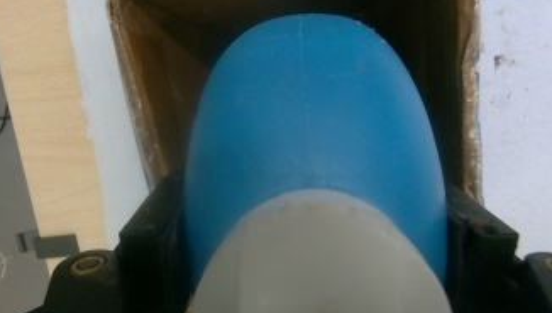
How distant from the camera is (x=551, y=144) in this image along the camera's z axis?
255mm

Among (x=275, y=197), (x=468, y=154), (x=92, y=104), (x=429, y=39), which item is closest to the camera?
(x=275, y=197)

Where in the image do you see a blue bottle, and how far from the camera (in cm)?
(315,126), 7.3 cm

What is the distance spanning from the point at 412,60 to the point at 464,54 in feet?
0.124

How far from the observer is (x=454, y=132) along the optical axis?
10.6 cm

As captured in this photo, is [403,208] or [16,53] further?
[16,53]

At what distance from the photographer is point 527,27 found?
0.246 metres

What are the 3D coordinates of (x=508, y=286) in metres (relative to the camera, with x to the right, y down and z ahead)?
(0.045, 0.025, 0.071)

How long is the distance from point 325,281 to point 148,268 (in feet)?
0.119

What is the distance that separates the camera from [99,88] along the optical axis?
0.291 m

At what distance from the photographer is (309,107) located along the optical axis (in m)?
0.074

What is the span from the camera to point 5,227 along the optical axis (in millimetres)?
1088

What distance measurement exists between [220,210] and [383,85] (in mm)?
43

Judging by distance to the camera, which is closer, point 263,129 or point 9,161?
point 263,129

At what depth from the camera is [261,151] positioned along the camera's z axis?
2.86 inches

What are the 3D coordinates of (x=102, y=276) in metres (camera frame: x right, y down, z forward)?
(-0.031, 0.021, 0.064)

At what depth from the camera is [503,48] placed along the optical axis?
250 millimetres
